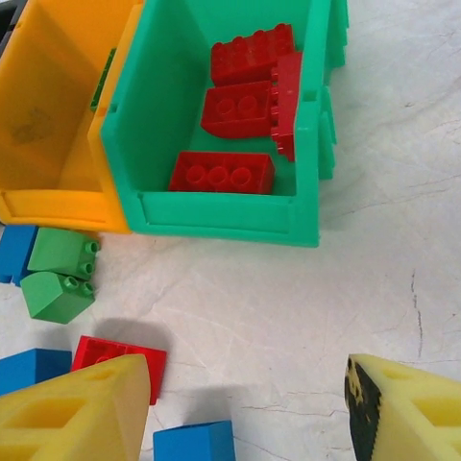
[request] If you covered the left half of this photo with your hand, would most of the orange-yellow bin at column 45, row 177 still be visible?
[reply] no
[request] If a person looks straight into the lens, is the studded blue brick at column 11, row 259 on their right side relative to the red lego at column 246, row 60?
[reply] yes
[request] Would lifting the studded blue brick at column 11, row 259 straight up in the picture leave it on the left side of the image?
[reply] yes
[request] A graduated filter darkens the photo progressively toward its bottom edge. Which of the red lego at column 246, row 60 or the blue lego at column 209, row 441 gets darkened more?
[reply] the blue lego
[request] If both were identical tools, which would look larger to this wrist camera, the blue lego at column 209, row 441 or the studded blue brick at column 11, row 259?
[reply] the blue lego
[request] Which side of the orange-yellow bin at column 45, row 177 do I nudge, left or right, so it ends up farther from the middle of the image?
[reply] right
